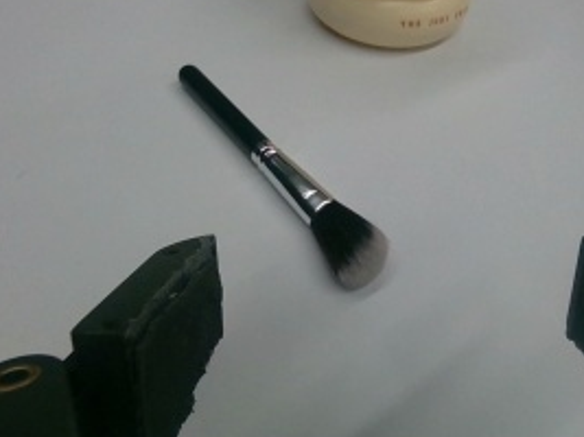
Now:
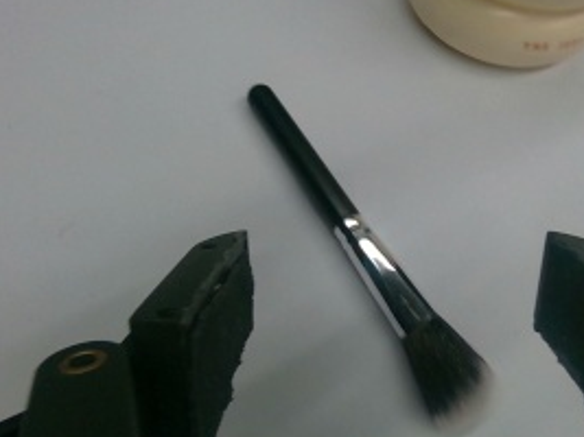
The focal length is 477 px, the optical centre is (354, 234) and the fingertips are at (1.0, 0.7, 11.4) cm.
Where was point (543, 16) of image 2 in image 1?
[417, 0]
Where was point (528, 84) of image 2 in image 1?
[417, 60]
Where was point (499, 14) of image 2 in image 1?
[385, 5]
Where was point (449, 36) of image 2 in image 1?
[345, 27]
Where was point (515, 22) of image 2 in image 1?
[396, 8]
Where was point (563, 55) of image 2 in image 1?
[438, 34]
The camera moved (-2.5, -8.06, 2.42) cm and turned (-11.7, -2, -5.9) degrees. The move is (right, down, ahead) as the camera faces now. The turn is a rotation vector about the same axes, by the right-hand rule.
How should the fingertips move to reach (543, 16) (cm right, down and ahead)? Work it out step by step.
Same point in image 1: (417, 0)
Lens distortion: small
With the camera's turn undone = (417, 0) rotated by (11.7, 2, 5.9) degrees = (476, -128)
Parallax in y = -128 - 16 = -144 px
Pixels from centre = -128 - 234 = -362 px
Depth = (focal length · move down - pixels from centre · move ahead) / parallax = (477 · (-8.06) - (-362) · 2.42) / (-144) = (-3844.62 - (-876.04)) / (-144) = -2968.58 / (-144) = 20.6 cm
Right of the camera = (x - centre x) · depth / focal length = (543 - 354) · 20.6 / 477 = 8.2 cm
Down from the camera = (y - centre y) · depth / focal length = (16 - 234) · 20.6 / 477 = -9.4 cm
Offset = (right, down, depth) - fingertips = (8.2, -9.4, 20.6) - (1.0, 0.7, 11.4) = (7.2, -10.1, 9.2) cm
Between the fingers? no
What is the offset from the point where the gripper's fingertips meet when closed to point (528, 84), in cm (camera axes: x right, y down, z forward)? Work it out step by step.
Same point in image 1: (417, 60)
Lens distortion: small
With the camera's turn undone = (417, 60) rotated by (11.7, 2, 5.9) degrees = (466, -53)
Parallax in y = -53 - 84 = -137 px
Pixels from centre = -53 - 234 = -287 px
Depth = (focal length · move down - pixels from centre · move ahead) / parallax = (477 · (-8.06) - (-287) · 2.42) / (-137) = (-3844.62 - (-694.54)) / (-137) = -3150.08 / (-137) = 23.0 cm
Right of the camera = (x - centre x) · depth / focal length = (528 - 354) · 23.0 / 477 = 8.4 cm
Down from the camera = (y - centre y) · depth / focal length = (84 - 234) · 23.0 / 477 = -7.2 cm
Offset = (right, down, depth) - fingertips = (8.4, -7.2, 23.0) - (1.0, 0.7, 11.4) = (7.4, -7.9, 11.6) cm
Between the fingers? no
